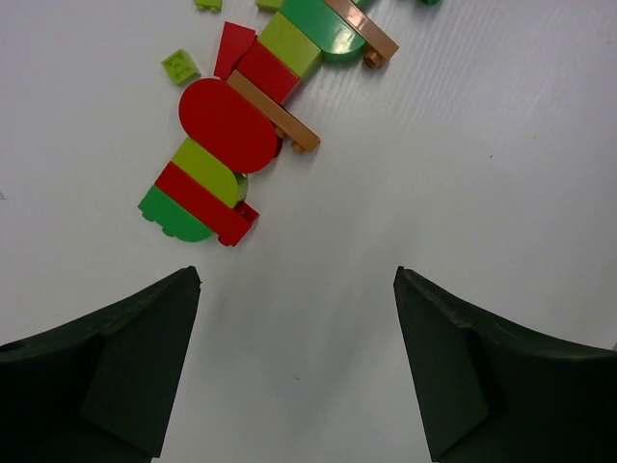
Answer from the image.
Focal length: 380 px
Using top-left origin pixel coordinates, which of the yellow-green brick @ (281,38) or the green curved brick @ (159,209) has the minimum vertical coordinate?

the yellow-green brick

To separate the yellow-green brick @ (281,38) from the green curved brick @ (159,209) by inserting the gripper between them, on which side of the green curved brick @ (159,209) does it enter in the image, right or left?

right

Looking at this photo directly, which side of the picture is the green curved brick @ (159,209) on, left or right?

left

